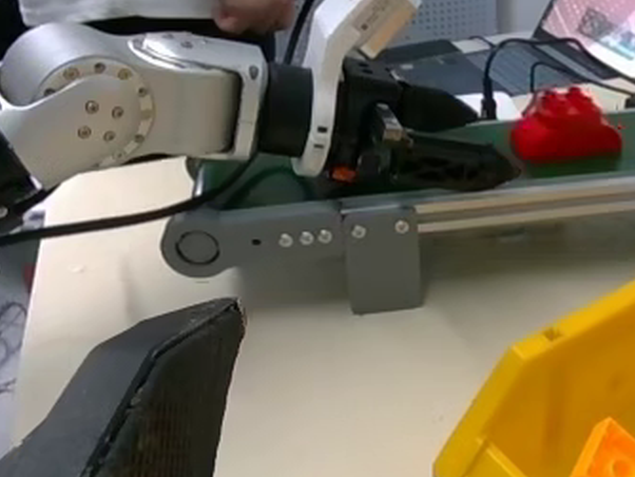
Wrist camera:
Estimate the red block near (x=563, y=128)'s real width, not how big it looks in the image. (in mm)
55 millimetres
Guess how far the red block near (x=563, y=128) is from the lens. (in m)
0.434 metres
